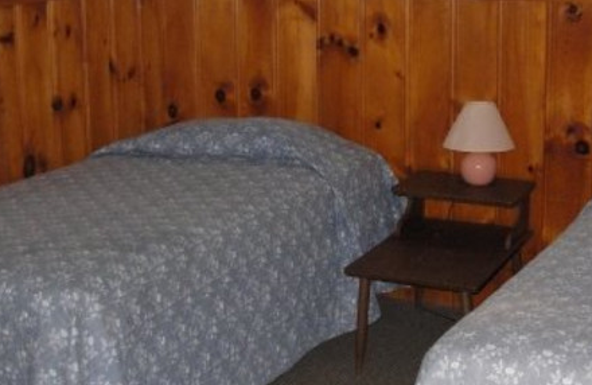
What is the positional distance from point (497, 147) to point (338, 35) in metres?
0.77

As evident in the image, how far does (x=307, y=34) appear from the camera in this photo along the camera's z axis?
4.45 metres

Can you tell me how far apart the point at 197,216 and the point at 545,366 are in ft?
4.28

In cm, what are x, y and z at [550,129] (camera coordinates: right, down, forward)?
(85, -21, 412)

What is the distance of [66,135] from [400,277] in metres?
1.38

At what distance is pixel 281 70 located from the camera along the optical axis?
178 inches

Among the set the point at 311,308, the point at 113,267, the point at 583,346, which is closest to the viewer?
the point at 583,346

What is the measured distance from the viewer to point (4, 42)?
4042 mm

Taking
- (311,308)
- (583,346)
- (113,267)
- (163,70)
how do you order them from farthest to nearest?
(163,70), (311,308), (113,267), (583,346)

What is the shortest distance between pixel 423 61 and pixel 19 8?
135 cm

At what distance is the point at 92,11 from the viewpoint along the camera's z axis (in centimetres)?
441

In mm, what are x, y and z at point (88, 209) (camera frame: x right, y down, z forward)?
(-583, 46, 3576)

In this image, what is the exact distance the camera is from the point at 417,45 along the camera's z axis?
14.0 feet

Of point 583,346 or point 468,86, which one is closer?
point 583,346

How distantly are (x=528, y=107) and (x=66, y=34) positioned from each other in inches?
62.3

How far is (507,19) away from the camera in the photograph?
4.10 meters

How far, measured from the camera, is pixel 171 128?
427cm

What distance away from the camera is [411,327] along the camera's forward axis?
4.15 m

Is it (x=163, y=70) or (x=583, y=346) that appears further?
(x=163, y=70)

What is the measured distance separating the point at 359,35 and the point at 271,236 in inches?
40.8

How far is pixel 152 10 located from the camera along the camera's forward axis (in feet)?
15.4

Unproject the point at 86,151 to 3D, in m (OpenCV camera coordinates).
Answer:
(-0.74, -0.15, 4.48)
